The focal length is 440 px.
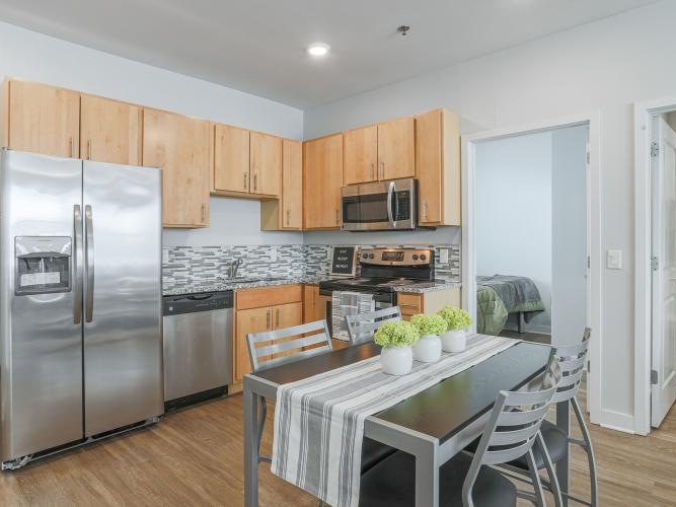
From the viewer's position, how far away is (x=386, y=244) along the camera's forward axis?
4.37 meters

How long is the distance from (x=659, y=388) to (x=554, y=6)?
2594 millimetres

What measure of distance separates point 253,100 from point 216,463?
3.45m

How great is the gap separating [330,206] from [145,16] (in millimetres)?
2240

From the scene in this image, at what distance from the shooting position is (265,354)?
186 cm

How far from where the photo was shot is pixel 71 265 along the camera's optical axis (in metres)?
2.56

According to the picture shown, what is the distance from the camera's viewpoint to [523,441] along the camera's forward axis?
4.74 feet

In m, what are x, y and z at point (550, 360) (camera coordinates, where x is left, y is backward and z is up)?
(-0.71, -1.53, -0.36)

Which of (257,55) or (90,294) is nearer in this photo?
(90,294)

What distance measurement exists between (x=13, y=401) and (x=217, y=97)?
303 cm

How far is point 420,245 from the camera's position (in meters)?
4.13

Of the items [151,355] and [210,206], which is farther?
[210,206]

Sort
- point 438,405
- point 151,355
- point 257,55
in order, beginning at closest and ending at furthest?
point 438,405, point 151,355, point 257,55

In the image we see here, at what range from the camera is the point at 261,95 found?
14.9 feet

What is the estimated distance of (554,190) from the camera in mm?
4097

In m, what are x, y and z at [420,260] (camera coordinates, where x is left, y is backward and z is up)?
(-0.73, -4.01, -0.06)

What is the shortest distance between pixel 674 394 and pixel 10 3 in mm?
5342

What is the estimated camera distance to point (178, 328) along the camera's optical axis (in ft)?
10.7

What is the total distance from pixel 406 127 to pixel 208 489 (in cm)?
305

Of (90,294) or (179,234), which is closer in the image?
(90,294)

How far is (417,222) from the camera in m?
3.82

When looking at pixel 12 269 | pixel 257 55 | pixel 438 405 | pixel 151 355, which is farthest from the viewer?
pixel 257 55

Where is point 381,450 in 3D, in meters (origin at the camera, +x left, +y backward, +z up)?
(-0.17, -1.74, -0.77)
